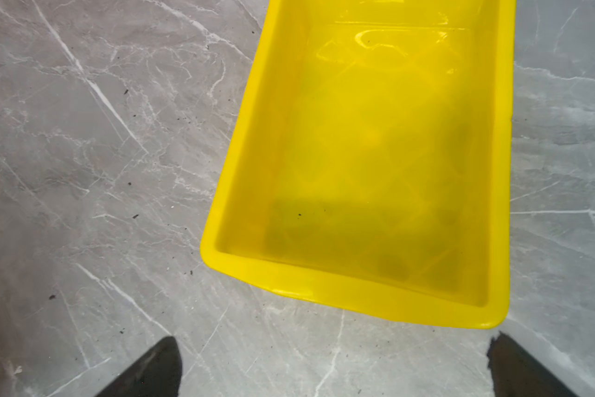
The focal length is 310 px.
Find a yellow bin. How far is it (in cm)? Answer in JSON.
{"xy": [359, 215], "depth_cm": 25.5}
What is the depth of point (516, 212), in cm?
23.7
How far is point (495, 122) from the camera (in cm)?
18.6
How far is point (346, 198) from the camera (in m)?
0.26
